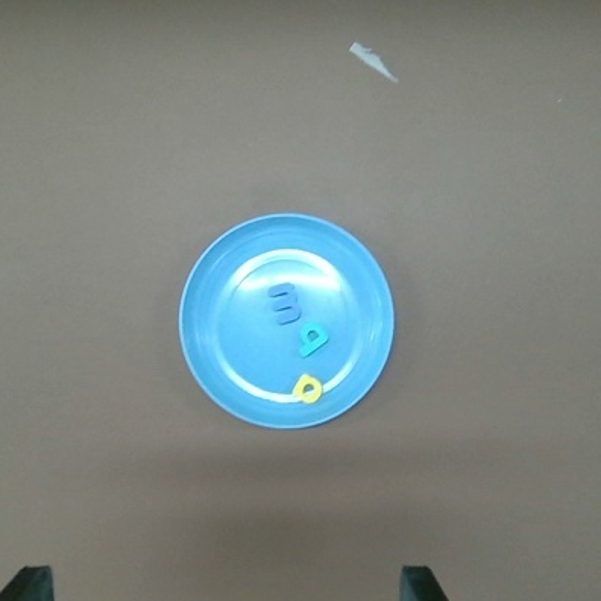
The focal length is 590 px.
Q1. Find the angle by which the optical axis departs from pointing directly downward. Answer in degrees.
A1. 2°

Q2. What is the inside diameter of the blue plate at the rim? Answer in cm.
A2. 18.6 centimeters

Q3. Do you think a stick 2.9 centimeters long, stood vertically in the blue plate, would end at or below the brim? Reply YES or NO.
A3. NO

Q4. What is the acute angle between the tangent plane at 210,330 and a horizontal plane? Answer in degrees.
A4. 22°

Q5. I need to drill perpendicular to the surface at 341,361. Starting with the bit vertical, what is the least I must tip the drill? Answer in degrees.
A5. 4°

